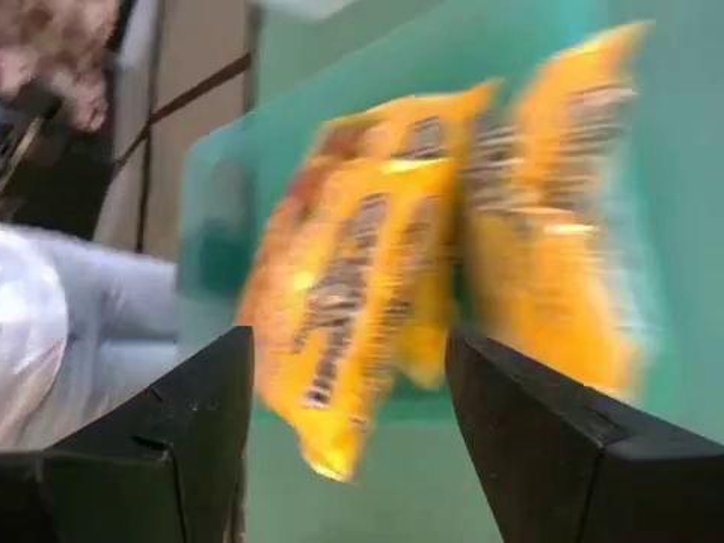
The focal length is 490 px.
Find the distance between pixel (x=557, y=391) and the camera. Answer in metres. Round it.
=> 0.08
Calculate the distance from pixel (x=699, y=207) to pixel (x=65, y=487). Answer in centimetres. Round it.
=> 25
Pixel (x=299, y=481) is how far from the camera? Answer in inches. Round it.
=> 13
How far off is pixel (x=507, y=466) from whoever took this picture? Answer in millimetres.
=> 82
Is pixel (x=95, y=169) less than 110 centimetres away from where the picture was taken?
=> No
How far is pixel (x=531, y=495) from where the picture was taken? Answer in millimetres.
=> 76
